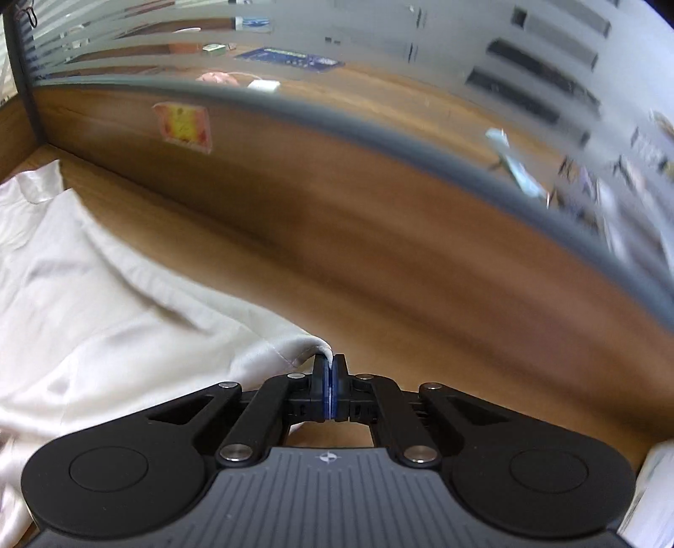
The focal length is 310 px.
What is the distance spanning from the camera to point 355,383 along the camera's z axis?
0.101 meters

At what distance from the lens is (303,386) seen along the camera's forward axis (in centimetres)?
10.1

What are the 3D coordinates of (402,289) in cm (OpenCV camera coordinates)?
(5.3, 0.3, 22.8)

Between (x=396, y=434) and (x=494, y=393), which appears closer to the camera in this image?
(x=396, y=434)

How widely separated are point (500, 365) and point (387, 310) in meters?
0.106

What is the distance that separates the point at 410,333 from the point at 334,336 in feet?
0.193

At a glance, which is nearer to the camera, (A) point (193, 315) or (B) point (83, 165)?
(A) point (193, 315)

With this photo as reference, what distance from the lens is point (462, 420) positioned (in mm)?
65

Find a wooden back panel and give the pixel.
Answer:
(337, 236)

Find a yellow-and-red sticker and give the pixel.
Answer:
(185, 127)

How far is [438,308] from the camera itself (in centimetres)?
22.0

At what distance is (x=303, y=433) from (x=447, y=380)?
4.41 inches

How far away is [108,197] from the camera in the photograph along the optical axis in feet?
0.972

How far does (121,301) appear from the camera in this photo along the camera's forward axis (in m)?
0.189

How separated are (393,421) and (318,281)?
7.58 inches

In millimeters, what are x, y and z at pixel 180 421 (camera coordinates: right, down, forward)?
(-37, 34, 67)

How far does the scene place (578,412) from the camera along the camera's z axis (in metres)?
0.200

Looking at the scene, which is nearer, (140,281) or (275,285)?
(140,281)

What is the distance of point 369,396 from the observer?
0.093 meters
